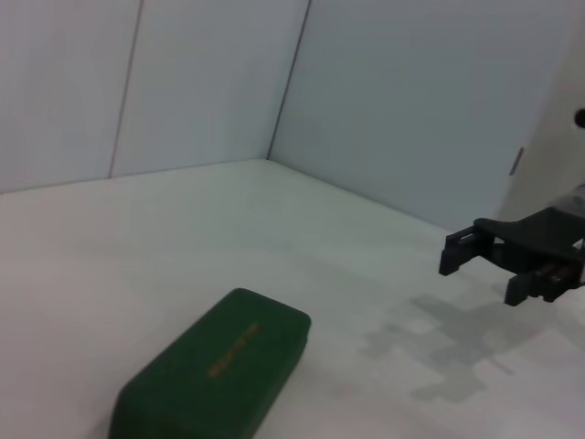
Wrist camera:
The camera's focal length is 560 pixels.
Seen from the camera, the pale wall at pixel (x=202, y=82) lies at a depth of 742 mm.
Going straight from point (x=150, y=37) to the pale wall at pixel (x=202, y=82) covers 129 mm.
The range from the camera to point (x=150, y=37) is 620 mm.
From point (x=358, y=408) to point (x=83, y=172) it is 405 mm.
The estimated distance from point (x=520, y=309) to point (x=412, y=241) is 177 mm.
